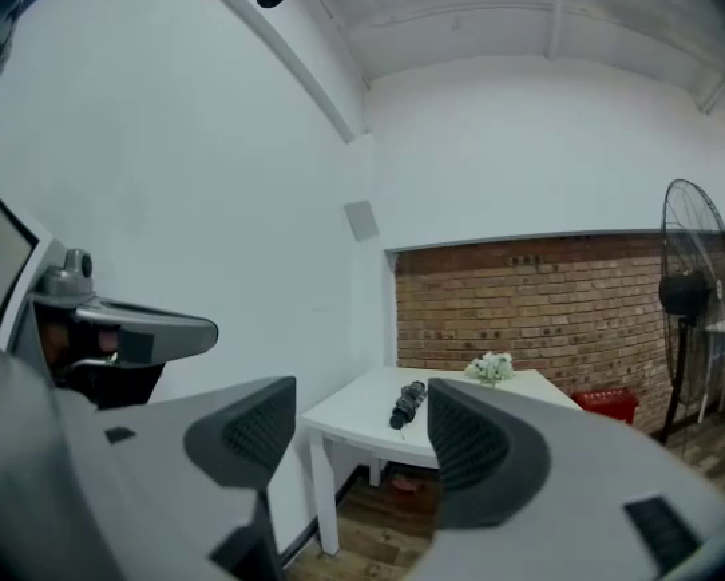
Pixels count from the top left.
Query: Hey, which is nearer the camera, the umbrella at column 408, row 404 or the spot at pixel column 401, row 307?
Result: the umbrella at column 408, row 404
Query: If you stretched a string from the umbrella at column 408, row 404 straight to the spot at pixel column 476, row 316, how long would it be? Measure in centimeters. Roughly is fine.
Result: 78 centimeters
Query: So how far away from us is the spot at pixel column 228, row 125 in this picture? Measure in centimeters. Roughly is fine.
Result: 42 centimeters
